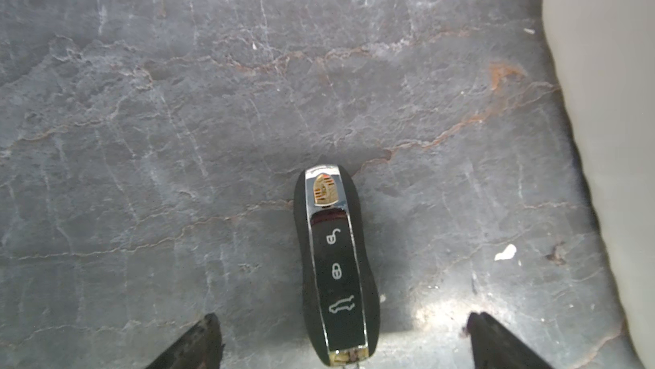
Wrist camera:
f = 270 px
Carrying the box at x=651, y=136 to the key at x=336, y=263 means a horizontal move to the left in the frame.
Sliding the key at x=336, y=263 over to the box at x=651, y=136 would move it in the image in this vertical direction: up.
